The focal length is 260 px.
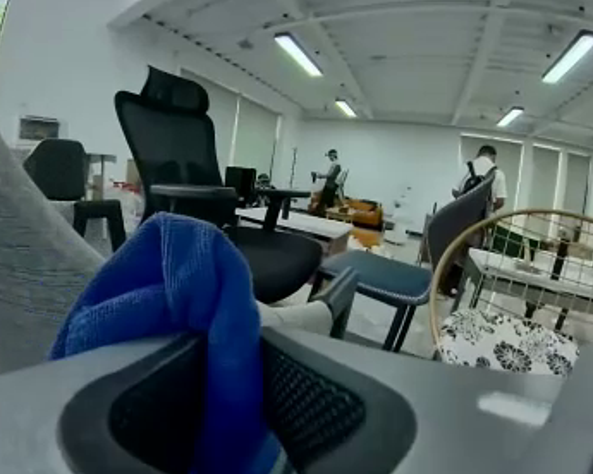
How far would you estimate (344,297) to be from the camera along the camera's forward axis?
25.3cm

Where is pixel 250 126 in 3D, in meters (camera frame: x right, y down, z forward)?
(-0.842, -2.172, 4.742)

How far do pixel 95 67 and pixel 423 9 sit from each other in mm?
3419

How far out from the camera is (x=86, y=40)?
5.692ft

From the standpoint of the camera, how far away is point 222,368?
0.088 meters

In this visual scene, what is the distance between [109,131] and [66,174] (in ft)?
5.281

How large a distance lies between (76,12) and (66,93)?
0.966m

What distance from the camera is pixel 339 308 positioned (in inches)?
9.13

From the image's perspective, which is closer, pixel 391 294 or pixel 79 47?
pixel 391 294

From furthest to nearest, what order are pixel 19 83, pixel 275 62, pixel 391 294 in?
pixel 275 62 → pixel 19 83 → pixel 391 294

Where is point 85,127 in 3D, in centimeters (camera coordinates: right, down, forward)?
(-229.8, -120.1, 208.9)

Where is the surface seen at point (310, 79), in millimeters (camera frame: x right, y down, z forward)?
(364, -2805, 4272)

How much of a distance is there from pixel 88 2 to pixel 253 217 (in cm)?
312.5

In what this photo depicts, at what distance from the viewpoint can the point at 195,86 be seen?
0.954m

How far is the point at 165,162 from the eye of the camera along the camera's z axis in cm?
83.3

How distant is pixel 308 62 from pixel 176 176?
2927mm

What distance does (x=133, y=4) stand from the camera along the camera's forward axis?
1607 millimetres

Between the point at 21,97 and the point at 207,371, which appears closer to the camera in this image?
the point at 207,371

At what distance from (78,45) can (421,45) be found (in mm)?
4081

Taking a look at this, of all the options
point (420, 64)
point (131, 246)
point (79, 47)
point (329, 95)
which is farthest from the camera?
point (329, 95)

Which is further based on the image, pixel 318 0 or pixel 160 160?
pixel 318 0

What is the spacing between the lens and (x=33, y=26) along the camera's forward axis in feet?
3.908

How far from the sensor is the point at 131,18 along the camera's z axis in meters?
1.823
